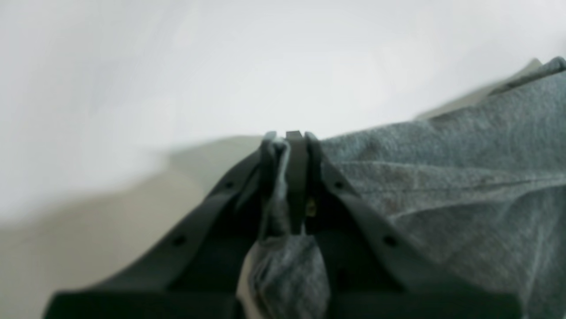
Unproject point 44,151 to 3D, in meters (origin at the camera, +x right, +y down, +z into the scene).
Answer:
(-0.115, -0.005, 0.112)

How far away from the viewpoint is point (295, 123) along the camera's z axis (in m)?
0.14

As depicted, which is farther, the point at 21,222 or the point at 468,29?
the point at 468,29

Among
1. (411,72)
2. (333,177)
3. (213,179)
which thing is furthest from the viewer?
(411,72)

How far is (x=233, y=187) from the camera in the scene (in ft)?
0.28

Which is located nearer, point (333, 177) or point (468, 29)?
point (333, 177)

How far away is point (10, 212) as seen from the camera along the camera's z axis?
105 millimetres

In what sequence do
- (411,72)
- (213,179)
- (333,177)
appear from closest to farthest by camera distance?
(333,177)
(213,179)
(411,72)

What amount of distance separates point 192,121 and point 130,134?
0.03 m

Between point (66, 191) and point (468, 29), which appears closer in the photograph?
point (66, 191)

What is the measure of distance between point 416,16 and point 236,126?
151 mm

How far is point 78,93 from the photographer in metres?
0.12

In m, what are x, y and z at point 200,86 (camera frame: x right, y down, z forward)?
(-0.047, -0.041, 0.130)

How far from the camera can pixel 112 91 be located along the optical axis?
0.12 meters

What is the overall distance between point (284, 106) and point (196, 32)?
65 millimetres

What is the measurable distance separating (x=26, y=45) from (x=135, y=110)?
66 millimetres

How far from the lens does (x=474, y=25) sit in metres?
0.18

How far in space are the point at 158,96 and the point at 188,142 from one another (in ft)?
0.10

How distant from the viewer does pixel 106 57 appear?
0.12 m

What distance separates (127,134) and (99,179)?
2.5 cm

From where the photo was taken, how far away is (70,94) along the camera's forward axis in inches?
4.68

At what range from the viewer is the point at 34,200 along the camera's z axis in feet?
0.35

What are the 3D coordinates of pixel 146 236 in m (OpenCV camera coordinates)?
(-0.066, 0.035, 0.112)
